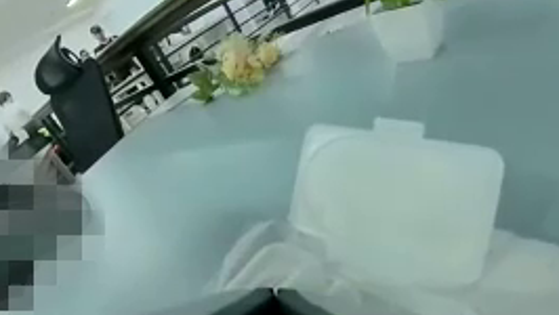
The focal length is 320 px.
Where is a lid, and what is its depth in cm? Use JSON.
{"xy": [398, 206], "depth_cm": 12.6}
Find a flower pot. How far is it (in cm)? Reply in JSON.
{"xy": [408, 30], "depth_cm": 32.4}
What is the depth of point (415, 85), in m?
0.307
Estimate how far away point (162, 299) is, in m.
0.217
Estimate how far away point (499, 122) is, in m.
0.205
